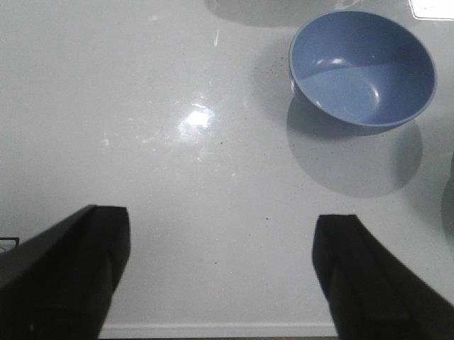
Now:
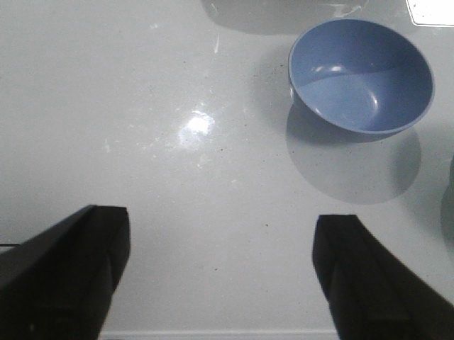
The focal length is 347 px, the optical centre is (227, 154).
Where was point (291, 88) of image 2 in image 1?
[292, 80]
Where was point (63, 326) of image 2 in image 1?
on the gripper
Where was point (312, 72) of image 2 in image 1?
[313, 65]
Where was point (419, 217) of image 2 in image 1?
[420, 211]
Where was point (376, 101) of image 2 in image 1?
[377, 94]
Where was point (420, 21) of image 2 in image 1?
[421, 15]
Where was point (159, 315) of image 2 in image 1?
[160, 308]
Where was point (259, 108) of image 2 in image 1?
[259, 101]
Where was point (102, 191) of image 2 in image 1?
[101, 185]
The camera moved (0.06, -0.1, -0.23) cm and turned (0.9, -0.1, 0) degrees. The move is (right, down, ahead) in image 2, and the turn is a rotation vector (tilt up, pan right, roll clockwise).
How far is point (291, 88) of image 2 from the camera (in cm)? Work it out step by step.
In image 1: (292, 80)
Lens distortion: small
Without the rotation = (292, 80) rotated by (-0.9, 0.1, 0) degrees = (292, 86)
Shift in y = 86 - 88 = -2 px, too small to triangulate
Depth ≈ 32.2 cm
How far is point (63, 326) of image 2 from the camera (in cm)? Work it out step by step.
In image 1: it moves with the camera, so can't triangulate
Depth ≈ 7.0 cm
